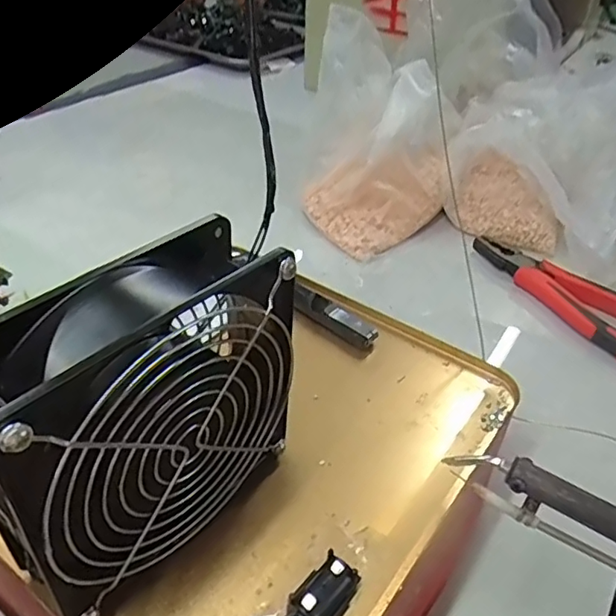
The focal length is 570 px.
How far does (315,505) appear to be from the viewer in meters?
0.262

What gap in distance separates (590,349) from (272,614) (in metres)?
0.341

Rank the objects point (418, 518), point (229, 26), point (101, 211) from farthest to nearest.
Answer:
point (229, 26)
point (101, 211)
point (418, 518)

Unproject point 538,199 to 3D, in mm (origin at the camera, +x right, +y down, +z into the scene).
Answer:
(229, -107, 568)

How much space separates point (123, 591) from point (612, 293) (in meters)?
0.428

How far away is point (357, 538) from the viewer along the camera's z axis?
0.815 feet

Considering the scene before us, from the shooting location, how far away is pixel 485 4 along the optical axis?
58.0 cm

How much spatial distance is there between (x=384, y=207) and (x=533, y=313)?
169 millimetres

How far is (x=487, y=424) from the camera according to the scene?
11.86 inches

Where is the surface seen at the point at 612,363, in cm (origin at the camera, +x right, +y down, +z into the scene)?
(23.5, 4.3, 43.9)

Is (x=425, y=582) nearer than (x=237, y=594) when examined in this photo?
No

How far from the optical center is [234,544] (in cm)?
24.6

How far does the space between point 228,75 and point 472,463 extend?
84.2 cm

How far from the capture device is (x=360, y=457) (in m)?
0.281

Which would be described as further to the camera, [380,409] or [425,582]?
[380,409]

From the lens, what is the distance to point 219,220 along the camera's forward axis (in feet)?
0.751

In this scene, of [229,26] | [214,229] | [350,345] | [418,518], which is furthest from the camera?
[229,26]

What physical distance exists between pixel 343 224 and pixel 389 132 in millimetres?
102

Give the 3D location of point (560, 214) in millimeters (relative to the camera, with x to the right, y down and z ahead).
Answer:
(230, -85, 520)

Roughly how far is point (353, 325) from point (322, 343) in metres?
0.022

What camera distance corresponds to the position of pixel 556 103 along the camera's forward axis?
588 millimetres

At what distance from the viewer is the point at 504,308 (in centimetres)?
52.9
